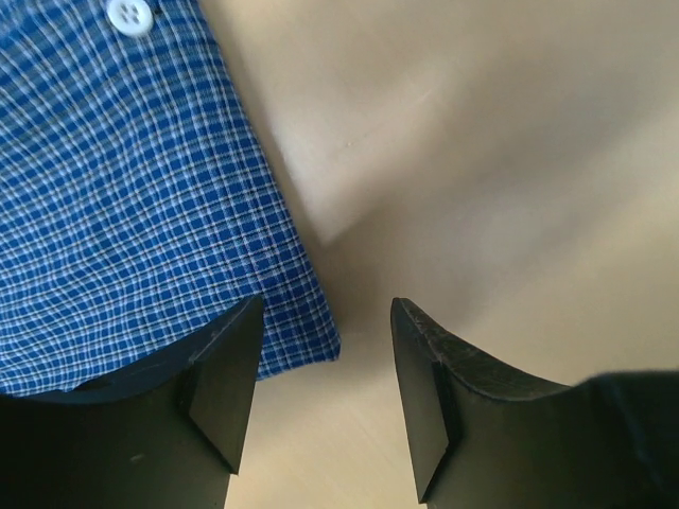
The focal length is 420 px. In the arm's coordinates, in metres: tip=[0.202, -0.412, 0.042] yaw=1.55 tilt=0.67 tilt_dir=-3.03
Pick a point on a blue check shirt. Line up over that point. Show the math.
Blue check shirt: pixel (138, 212)
Where the gripper would land: (336, 282)
Error right in the image ≈ -0.076 m
Error up in the image ≈ 0.032 m
Image right, in the arm's axes = (cos(yaw), sin(yaw)) = (cos(1.55), sin(1.55)) = (0.021, 1.000)
Image up, in the arm's axes = (-sin(yaw), cos(yaw)) = (-1.000, 0.021)
Move = error right · image right + error up · image up = -0.076 · (0.021, 1.000) + 0.032 · (-1.000, 0.021) = (-0.034, -0.075) m
Goal = tip + move = (0.202, -0.412) + (-0.034, -0.075) = (0.168, -0.487) m
Length of the move = √((-0.034)² + (-0.075)²) = 0.082 m
Lined up before moving (within 0.02 m)? 0.082 ≥ 0.02, so no
